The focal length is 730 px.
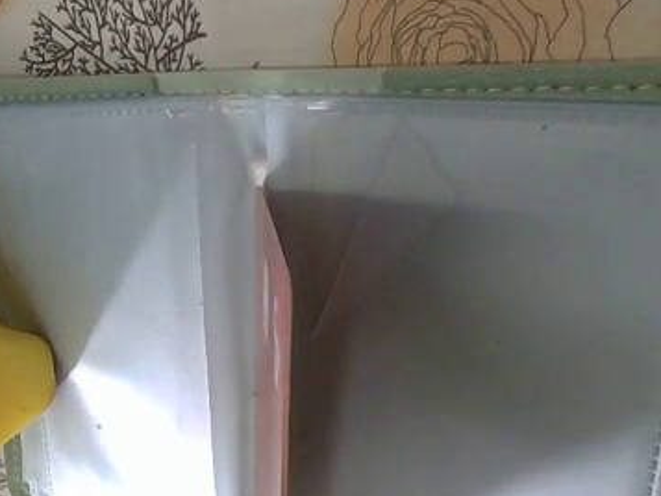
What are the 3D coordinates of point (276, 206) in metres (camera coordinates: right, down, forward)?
(-0.009, -0.007, 0.125)

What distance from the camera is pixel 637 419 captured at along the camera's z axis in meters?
0.106

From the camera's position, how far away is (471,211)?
11.1cm

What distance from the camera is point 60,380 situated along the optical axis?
0.156 metres

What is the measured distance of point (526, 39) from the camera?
0.105m

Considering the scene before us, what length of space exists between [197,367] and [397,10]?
0.240ft

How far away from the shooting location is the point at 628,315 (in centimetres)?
10.4

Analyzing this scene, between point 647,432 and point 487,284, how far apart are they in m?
0.031

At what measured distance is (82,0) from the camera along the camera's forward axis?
138mm

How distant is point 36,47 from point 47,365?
0.066 m

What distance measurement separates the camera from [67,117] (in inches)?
5.46

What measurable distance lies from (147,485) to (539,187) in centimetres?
10.3

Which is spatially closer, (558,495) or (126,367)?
(558,495)

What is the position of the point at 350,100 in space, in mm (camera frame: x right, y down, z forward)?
(3, -23, 116)

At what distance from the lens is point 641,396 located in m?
0.106

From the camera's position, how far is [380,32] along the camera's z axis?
0.114 metres

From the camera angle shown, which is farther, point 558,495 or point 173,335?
point 173,335

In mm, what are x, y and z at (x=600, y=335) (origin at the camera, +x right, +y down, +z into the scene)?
(38, 13, 106)

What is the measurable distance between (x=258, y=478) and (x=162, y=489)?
0.090ft

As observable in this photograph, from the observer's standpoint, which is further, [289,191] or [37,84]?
[37,84]

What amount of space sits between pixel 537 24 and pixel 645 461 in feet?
0.209
